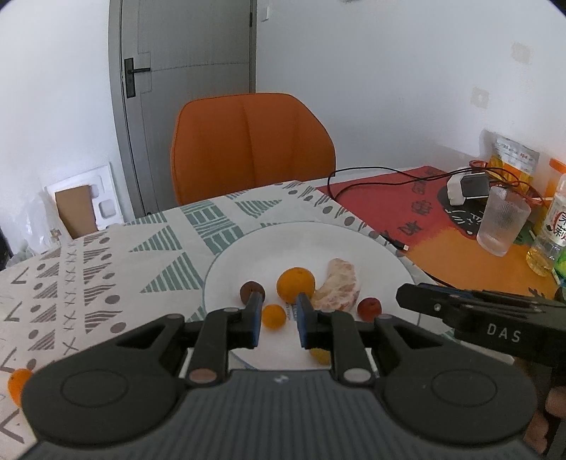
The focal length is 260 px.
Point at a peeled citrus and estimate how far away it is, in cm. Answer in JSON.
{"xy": [297, 280], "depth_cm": 24.7}
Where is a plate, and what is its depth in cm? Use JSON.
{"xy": [264, 253], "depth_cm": 30.2}
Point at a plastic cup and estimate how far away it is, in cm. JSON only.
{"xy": [506, 213], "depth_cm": 31.2}
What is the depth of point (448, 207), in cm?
48.1
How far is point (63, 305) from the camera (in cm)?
23.6
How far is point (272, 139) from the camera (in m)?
0.727
